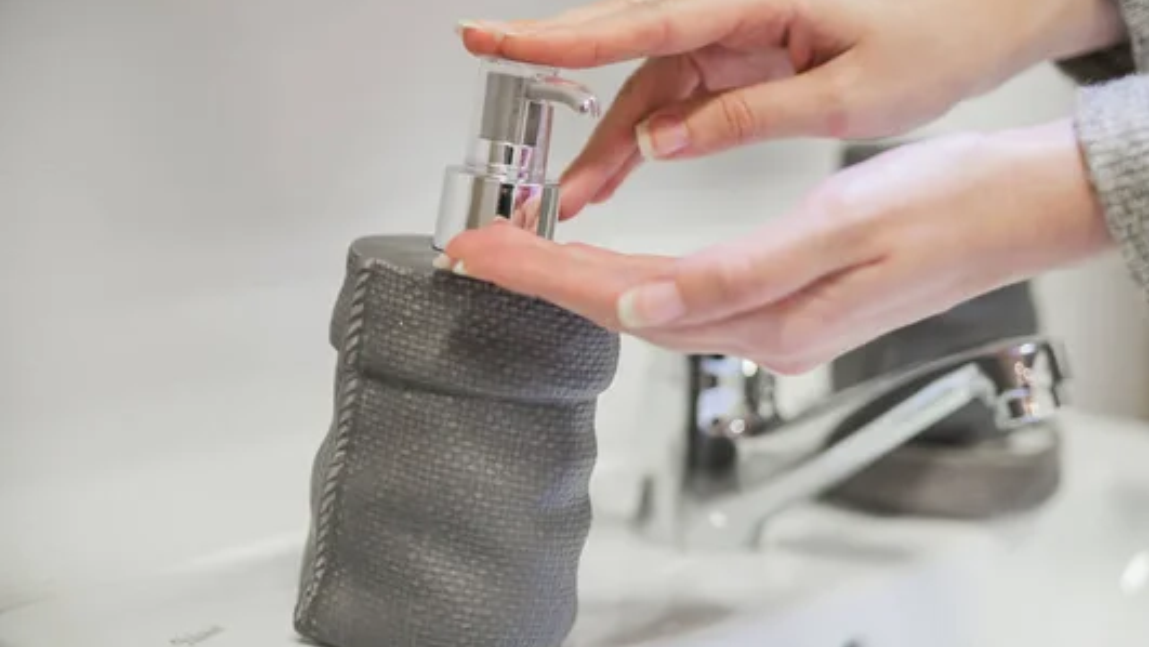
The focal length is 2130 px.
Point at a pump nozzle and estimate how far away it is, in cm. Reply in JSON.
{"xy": [509, 152], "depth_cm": 59.7}
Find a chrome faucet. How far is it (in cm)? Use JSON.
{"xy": [816, 442], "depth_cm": 79.3}
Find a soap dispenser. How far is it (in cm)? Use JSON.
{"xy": [459, 425], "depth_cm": 59.6}
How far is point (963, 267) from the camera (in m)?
0.59
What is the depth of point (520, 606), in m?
0.61
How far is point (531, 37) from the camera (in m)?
0.60
